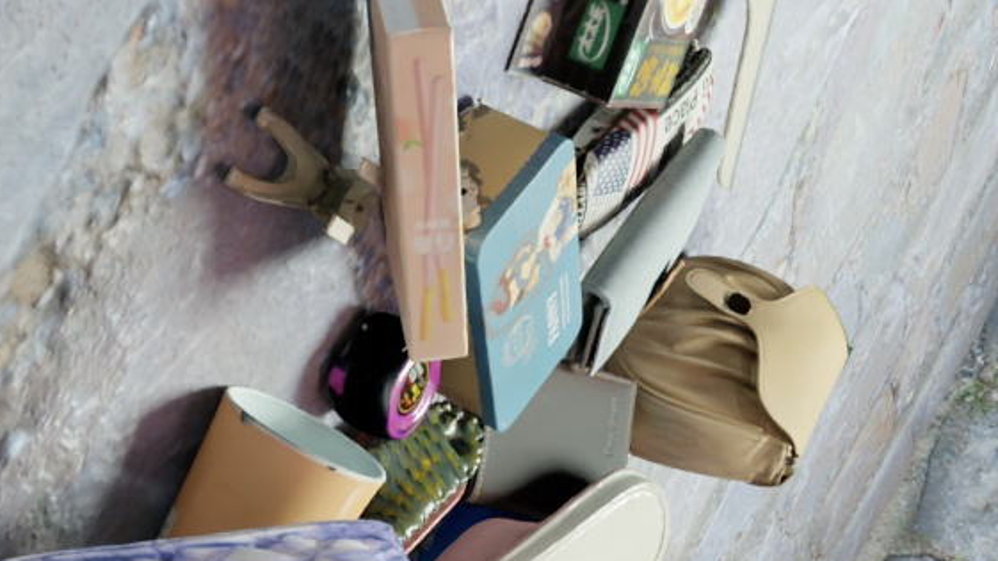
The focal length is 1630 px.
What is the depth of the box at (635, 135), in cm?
93.8
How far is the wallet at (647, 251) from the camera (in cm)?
95.0
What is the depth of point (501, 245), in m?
0.80
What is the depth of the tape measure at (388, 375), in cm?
78.8
